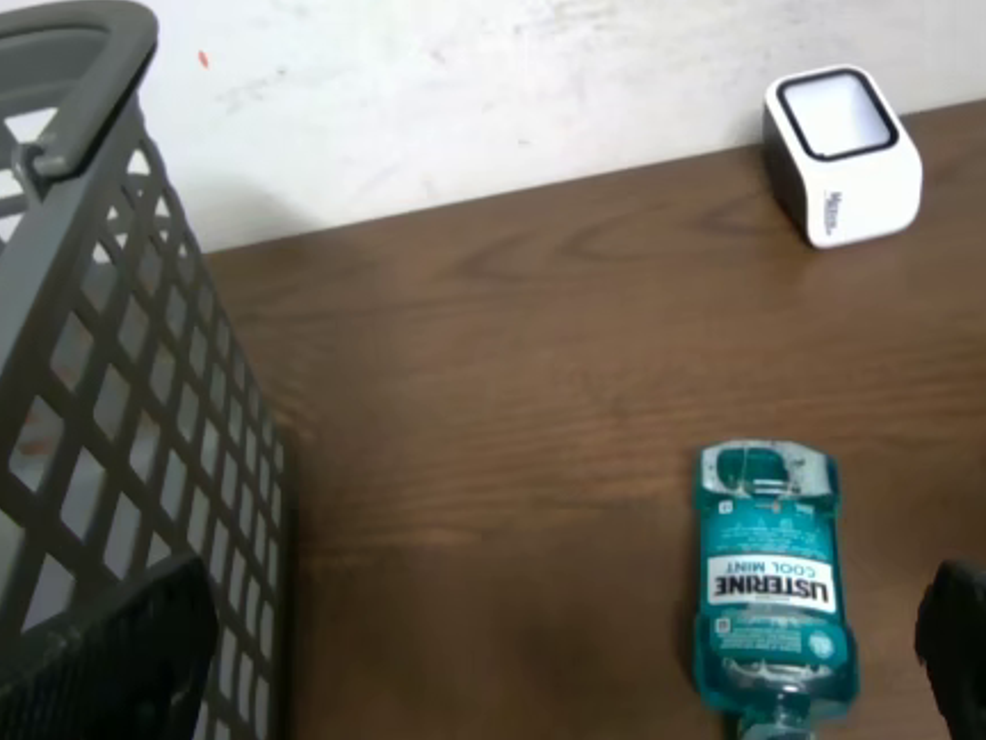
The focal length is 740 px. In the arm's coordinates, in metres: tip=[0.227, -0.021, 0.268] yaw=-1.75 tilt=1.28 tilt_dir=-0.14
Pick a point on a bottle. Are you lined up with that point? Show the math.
Bottle: at (774, 668)
Spot straight below the gripper: below the image
Offset right in the image ≈ 0.064 m
Offset up in the image ≈ 0.088 m
Image right, in the arm's axes = (cos(yaw), sin(yaw)) = (cos(-1.75), sin(-1.75)) = (-0.178, -0.984)
Image up, in the arm's axes = (-sin(yaw), cos(yaw)) = (0.984, -0.178)
Move = offset right × image right + offset up × image up = 0.064 × (-0.178, -0.984) + 0.088 × (0.984, -0.178) = (0.075, -0.079) m
Goal = tip + move = (0.227, -0.021) + (0.075, -0.079) = (0.302, -0.100) m
Length of the move = √(0.075² + (-0.079)²) = 0.109 m
Lined up (within 0.02 m)? 0.109 ≥ 0.02, so no
